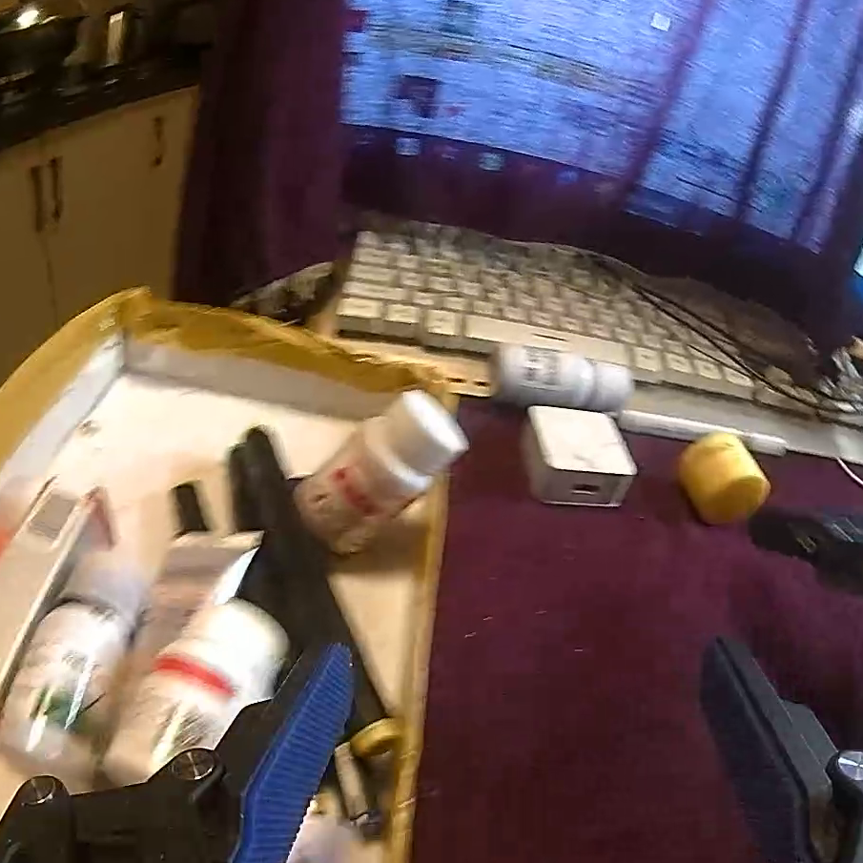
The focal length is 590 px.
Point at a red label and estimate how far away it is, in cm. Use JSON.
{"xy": [353, 490], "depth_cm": 19.9}
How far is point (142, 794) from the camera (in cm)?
6.4
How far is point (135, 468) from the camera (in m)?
0.216
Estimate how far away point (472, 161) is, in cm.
36.5
